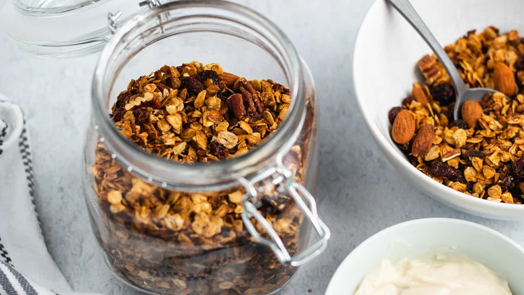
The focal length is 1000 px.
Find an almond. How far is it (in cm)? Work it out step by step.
Location: (504, 79)
Endpoints: (497, 62), (511, 95)
Span in pixels = √((511 − 497)² + (95 − 62)²) = 36 px
Actual span ≈ 2.3 cm
Depth = focal length × actual span ÷ span in pixels = 1000 × 2.3 ÷ 36 = 63.9 cm
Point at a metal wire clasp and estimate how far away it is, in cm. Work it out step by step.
Location: (299, 199)
Endpoints: (260, 173), (310, 259)
Span in pixels = √((310 − 260)² + (259 − 173)²) = 99 px
Actual span ≈ 5.1 cm
Depth = focal length × actual span ÷ span in pixels = 1000 × 5.1 ÷ 99 = 51.5 cm
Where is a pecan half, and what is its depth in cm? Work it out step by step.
Location: (253, 93)
Endpoints: (241, 79), (263, 110)
Span in pixels = √((263 − 241)² + (110 − 79)²) = 38 px
Actual span ≈ 2.2 cm
Depth = focal length × actual span ÷ span in pixels = 1000 × 2.2 ÷ 38 = 57.9 cm
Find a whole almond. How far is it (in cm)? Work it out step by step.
Location: (403, 127)
Endpoints: (400, 143), (406, 110)
Span in pixels = √((406 − 400)² + (143 − 110)²) = 34 px
Actual span ≈ 2.1 cm
Depth = focal length × actual span ÷ span in pixels = 1000 × 2.1 ÷ 34 = 61.8 cm
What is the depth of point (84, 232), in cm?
64.1
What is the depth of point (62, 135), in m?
0.68
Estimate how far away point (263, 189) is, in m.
0.53
